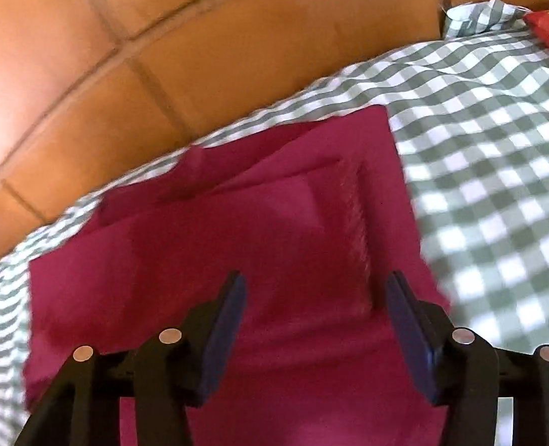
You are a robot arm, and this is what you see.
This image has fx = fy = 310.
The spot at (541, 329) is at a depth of 108 mm.
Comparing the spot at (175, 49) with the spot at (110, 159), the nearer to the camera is the spot at (175, 49).
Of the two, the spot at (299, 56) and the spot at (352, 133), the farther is the spot at (299, 56).
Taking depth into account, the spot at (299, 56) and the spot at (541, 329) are 362 mm apart.
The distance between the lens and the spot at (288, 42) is 323 mm.
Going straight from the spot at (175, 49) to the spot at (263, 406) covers 364 mm.
